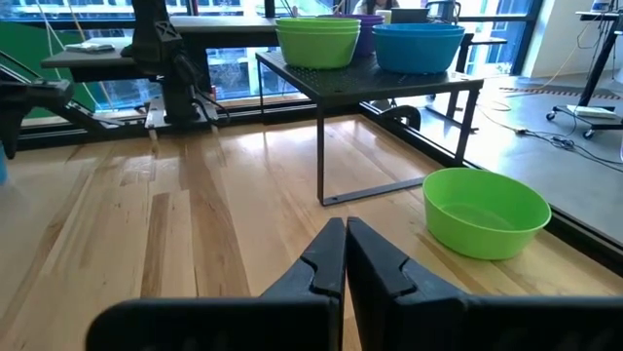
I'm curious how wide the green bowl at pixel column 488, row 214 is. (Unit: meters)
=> about 0.110 meters
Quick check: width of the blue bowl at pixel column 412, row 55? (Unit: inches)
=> about 1.8 inches
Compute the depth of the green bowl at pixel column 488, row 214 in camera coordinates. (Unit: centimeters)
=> about 36.7 centimeters
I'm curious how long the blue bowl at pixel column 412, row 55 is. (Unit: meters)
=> about 0.098 meters
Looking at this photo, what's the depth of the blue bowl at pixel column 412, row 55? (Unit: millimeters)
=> about 396 millimeters
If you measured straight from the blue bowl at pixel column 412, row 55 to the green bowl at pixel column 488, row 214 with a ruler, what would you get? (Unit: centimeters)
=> about 21.4 centimeters
